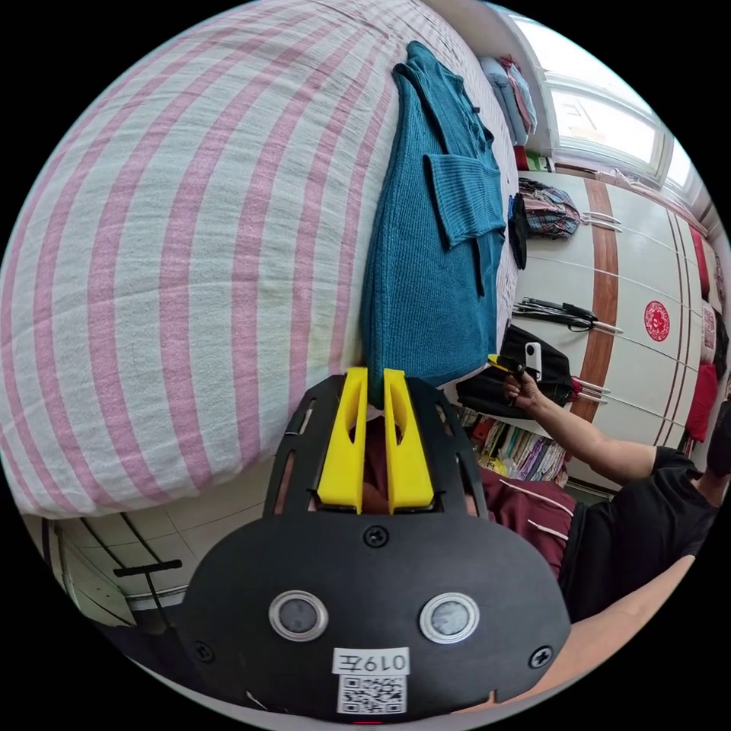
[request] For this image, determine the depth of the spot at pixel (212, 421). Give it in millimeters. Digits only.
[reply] 97
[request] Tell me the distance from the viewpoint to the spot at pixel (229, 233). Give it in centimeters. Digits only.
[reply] 8.1
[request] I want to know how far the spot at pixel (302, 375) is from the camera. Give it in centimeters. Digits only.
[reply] 14.1
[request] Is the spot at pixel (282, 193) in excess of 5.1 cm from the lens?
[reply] yes
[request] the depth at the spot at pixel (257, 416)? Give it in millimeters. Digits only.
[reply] 120
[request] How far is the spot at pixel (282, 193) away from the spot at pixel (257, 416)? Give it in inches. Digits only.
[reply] 5.4
